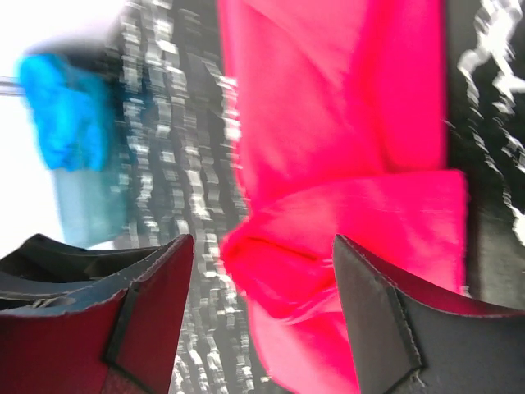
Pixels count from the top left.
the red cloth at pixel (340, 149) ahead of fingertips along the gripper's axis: 8.4 cm.
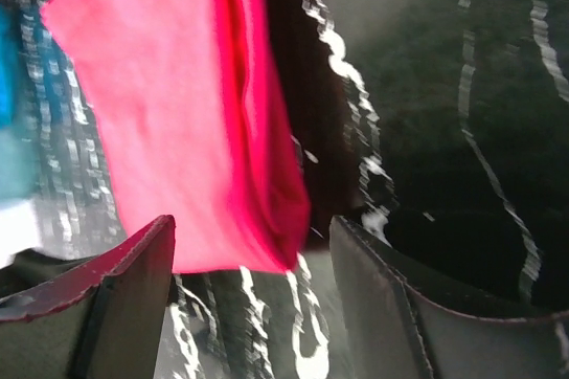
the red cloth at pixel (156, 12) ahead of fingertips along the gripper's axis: 9.4 cm.
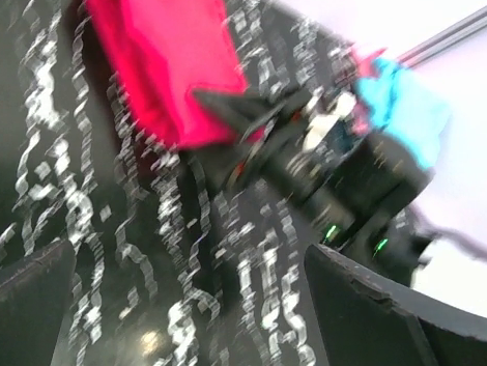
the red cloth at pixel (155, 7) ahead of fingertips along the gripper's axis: 35.0 cm.
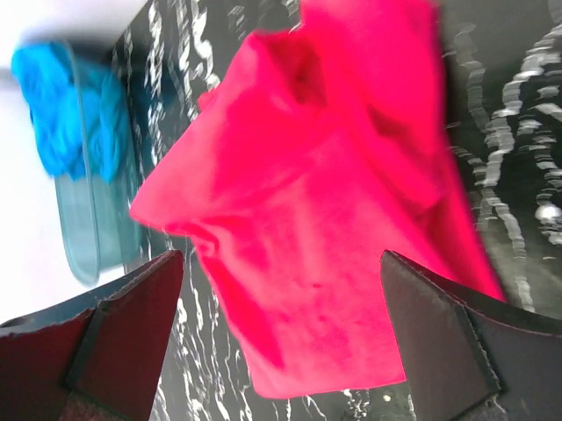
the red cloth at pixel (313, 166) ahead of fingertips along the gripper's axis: 7.3 cm.
